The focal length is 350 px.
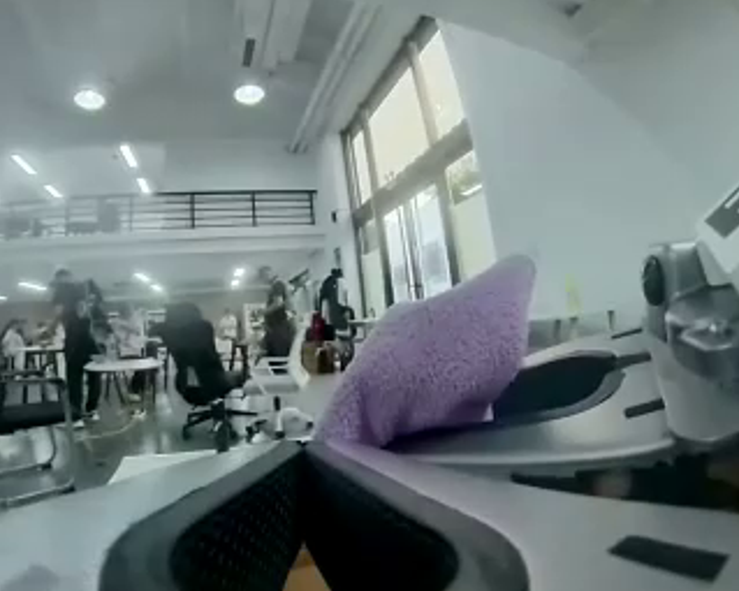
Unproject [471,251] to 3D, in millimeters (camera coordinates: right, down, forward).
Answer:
(1106, -464, 3789)

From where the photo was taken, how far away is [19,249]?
408.8 cm

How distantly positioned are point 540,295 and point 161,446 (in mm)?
3063

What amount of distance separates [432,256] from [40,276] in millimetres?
6267

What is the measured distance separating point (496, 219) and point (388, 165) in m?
2.582

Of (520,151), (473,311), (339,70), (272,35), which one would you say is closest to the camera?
(473,311)

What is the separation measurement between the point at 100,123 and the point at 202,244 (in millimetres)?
2841

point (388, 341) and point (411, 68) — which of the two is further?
point (411, 68)

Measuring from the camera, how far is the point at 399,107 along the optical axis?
4606 mm

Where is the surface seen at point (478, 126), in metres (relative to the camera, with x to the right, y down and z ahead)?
(1.031, -1.509, 2.994)

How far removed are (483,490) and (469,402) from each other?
1.96 inches

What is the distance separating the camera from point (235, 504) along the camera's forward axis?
7.2cm

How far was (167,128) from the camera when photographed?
503.7 cm

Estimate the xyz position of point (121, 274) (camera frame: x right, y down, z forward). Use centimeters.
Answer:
(-421.6, -31.7, 502.9)

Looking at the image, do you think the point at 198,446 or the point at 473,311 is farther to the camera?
the point at 198,446

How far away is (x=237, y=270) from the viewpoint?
5973 mm

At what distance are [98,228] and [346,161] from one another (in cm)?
475.0

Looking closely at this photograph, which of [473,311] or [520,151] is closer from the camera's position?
[473,311]

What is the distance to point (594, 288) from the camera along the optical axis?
7.404ft

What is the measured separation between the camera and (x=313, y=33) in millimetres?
4209

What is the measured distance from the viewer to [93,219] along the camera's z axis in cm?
491.2

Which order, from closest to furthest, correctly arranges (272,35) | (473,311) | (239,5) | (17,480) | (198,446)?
(473,311), (17,480), (198,446), (239,5), (272,35)

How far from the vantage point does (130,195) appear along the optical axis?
5.234m
